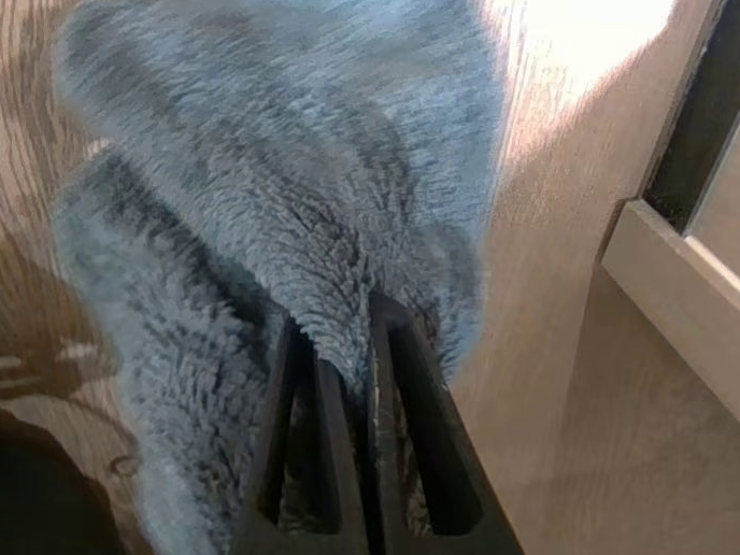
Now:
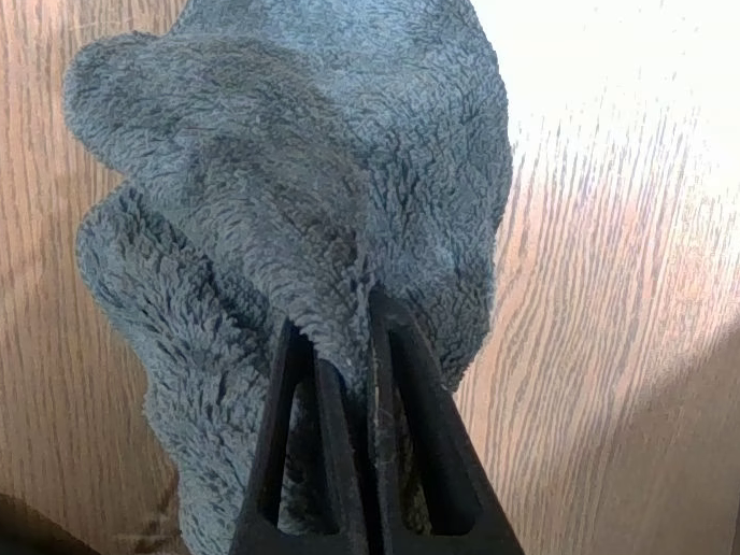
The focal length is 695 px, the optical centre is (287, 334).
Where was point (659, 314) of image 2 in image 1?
[525, 85]
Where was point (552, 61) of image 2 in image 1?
out of view
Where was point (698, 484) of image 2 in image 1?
[556, 257]
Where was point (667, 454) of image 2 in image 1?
[529, 231]
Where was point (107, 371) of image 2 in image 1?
out of view
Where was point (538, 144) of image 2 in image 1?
out of view
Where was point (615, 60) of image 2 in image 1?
out of view
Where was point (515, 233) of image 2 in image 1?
hidden
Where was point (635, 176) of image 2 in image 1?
out of view
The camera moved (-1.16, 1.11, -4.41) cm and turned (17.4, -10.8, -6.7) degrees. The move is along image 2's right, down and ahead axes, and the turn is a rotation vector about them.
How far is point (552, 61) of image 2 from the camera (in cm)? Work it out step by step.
Same point in image 1: out of view, so can't triangulate
Depth by eye ≈ 41.4 cm
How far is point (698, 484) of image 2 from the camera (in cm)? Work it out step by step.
Same point in image 1: (556, 257)
Lens distortion: too large to triangulate
Depth by eye ≈ 53.7 cm
